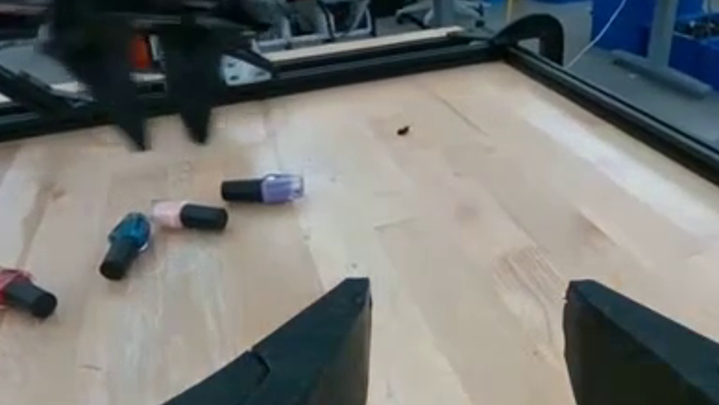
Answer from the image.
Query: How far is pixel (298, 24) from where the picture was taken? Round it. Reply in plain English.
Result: Roughly 223 cm from the viewpoint.
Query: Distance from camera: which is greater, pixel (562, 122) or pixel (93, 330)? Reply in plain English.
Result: Pixel (562, 122).
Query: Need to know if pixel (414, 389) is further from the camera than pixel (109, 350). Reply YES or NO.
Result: NO
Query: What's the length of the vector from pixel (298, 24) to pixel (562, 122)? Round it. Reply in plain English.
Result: About 183 cm apart.
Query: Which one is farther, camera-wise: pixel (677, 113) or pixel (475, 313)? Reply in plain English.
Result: Pixel (677, 113) is further away.
